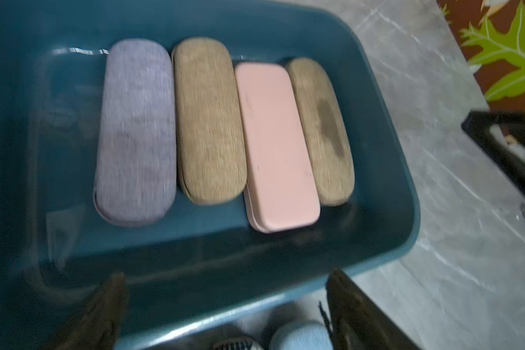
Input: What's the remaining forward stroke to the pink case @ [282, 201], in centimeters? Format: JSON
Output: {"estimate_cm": 12.9}
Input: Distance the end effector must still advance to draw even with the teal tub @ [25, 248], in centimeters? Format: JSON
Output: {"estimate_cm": 7.2}
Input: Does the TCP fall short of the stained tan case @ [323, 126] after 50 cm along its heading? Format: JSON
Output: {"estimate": false}
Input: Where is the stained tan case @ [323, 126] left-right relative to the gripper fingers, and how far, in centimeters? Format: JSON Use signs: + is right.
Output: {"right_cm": 10.6}
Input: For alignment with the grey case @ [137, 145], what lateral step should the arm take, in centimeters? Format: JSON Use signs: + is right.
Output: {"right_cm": -7.1}
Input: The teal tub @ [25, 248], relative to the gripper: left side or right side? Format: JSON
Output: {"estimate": "left"}
